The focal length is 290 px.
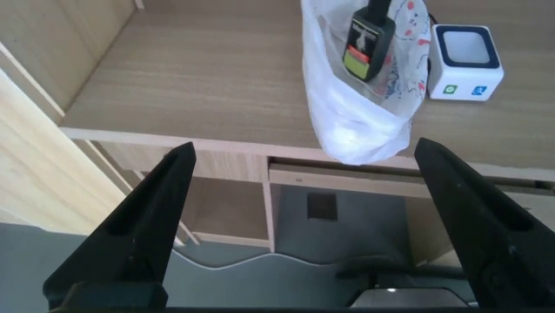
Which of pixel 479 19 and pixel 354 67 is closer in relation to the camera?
pixel 354 67

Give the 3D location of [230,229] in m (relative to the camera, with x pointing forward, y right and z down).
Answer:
(0.945, -0.156, 0.244)

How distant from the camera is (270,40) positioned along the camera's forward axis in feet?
1.819

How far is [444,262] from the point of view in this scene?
2.920 ft

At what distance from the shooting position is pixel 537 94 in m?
0.483

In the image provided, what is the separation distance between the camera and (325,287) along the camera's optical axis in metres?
0.962

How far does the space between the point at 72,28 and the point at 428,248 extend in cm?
104.4

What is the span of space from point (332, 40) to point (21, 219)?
1.206 m

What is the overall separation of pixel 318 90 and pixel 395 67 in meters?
0.182

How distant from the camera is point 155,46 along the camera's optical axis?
54.1cm

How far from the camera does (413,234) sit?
1017mm

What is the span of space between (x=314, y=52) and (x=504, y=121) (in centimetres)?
33.3

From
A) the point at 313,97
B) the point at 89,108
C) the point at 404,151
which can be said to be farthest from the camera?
the point at 89,108

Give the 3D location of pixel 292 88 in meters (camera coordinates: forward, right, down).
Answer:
(0.482, 0.025, -0.114)

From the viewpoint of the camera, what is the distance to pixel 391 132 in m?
0.334

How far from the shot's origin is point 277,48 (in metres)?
0.541

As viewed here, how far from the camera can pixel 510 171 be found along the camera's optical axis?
0.408 metres

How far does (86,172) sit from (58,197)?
24.7cm

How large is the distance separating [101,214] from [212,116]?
590 millimetres

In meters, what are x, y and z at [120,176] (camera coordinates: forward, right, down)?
(0.613, -0.341, 0.044)

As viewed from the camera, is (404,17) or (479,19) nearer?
(404,17)

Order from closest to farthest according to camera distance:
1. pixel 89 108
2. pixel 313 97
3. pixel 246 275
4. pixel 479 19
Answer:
1. pixel 313 97
2. pixel 89 108
3. pixel 479 19
4. pixel 246 275

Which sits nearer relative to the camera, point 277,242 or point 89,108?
point 89,108
